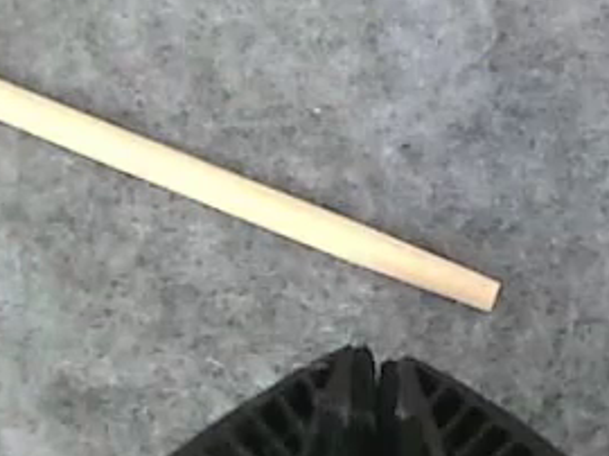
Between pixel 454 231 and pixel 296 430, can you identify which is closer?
pixel 296 430

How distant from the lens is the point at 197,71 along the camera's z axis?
0.506 ft

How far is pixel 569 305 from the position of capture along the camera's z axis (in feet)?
0.458

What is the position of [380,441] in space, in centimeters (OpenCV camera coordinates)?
(0.9, 2.6, 12.3)

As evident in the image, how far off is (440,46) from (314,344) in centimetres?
4.7

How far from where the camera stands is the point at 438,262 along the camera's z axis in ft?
0.461

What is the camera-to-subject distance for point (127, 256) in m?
0.152

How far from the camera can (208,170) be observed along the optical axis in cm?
14.9

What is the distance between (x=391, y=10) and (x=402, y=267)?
0.039 meters

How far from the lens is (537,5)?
14.7 centimetres

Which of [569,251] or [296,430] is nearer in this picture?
[296,430]

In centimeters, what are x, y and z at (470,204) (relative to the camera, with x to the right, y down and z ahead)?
(2.4, -0.3, 14.4)

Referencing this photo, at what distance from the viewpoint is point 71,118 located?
0.503 ft

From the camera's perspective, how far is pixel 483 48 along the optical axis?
148 mm

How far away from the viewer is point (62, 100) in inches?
6.17

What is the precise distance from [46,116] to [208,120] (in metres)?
0.023

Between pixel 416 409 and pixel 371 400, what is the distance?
0.034ft

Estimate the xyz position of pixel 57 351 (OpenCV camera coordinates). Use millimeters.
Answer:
(-34, 17, 151)

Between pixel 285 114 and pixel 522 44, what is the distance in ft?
0.119

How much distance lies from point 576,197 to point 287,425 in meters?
0.055
